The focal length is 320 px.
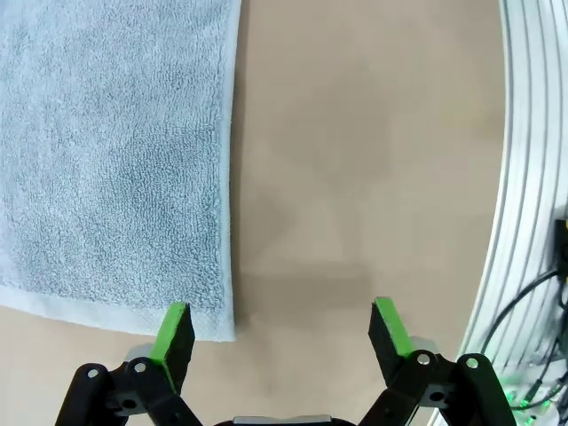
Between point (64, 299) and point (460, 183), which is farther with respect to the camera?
point (64, 299)

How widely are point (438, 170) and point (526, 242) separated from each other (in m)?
0.260

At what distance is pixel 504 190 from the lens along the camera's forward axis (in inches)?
11.47

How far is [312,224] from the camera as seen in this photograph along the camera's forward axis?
16.2 centimetres

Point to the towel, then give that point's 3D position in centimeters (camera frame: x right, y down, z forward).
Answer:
(106, 151), at (-9.6, -3.6, 15.4)

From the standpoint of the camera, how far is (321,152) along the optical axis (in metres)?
0.154

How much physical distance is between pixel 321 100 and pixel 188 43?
74mm

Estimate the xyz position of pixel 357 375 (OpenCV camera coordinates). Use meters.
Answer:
(0.047, 0.099, 0.183)

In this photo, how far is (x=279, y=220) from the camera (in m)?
0.162

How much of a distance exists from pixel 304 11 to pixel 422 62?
0.065 metres

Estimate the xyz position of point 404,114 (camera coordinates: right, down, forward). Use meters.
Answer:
(0.061, -0.052, 0.149)

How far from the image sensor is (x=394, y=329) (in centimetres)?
11.0

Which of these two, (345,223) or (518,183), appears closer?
(345,223)

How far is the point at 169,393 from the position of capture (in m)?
0.079

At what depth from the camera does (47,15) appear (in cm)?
13.5

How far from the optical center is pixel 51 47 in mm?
141

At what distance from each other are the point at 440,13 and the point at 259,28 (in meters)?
0.099

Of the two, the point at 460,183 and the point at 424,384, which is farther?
the point at 460,183
